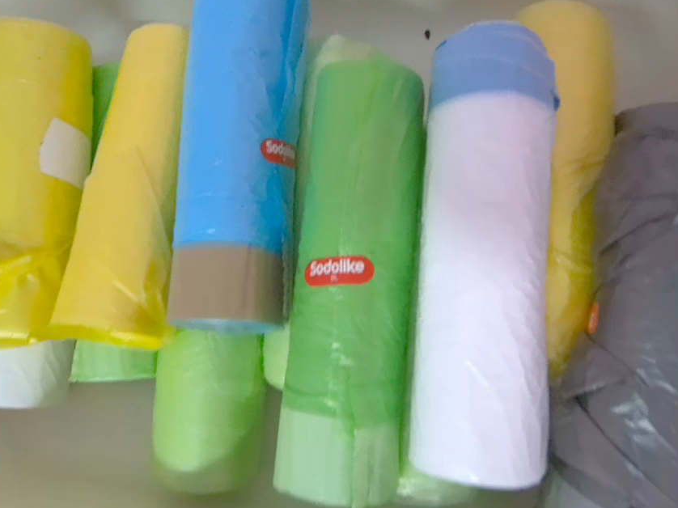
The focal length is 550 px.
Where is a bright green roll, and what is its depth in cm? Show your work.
Pixel: (350, 323)
Edge pixels: (295, 276), (412, 288)
Apparent size = √((412 - 295)² + (288 - 276)²) = 118 px
Actual size ≈ 4.3 cm
Distance = focal length · actual size / apparent size = 550 · 4.3 / 118 = 20.0 cm
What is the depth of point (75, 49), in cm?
25.1
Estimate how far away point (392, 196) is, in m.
0.198
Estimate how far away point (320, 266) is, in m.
0.196
